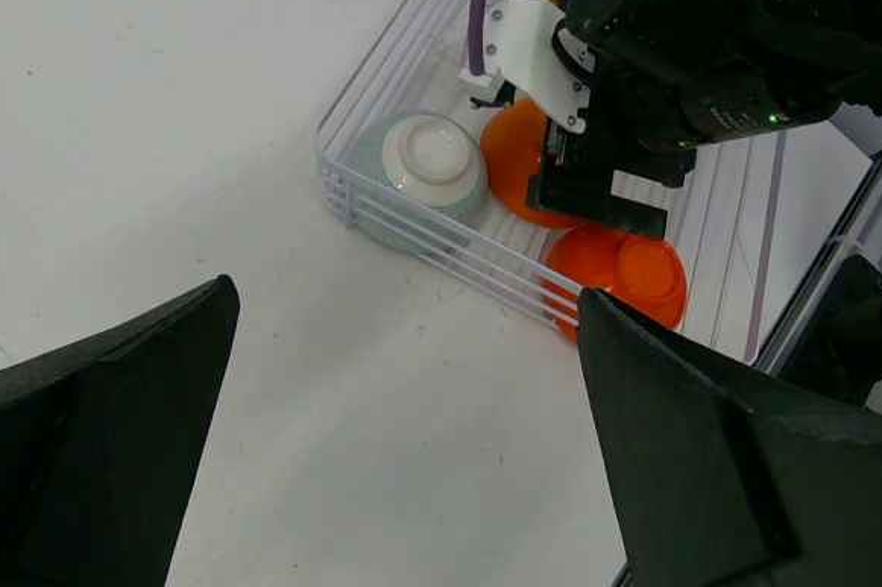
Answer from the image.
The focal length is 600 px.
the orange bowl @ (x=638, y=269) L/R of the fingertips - right
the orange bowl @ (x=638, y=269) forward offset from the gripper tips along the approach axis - 162 mm
